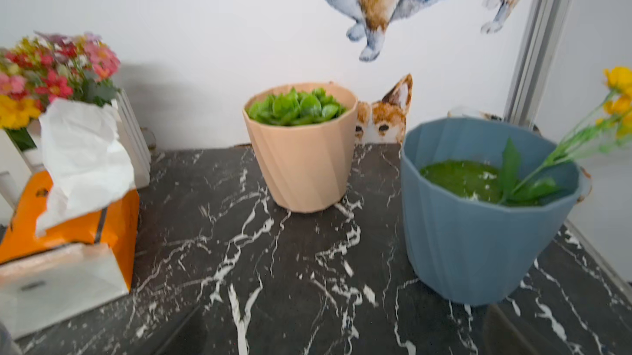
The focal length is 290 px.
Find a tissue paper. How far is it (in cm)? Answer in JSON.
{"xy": [87, 163], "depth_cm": 27.8}
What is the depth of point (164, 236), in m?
0.353
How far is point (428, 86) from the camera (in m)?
0.510
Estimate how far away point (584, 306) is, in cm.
26.5
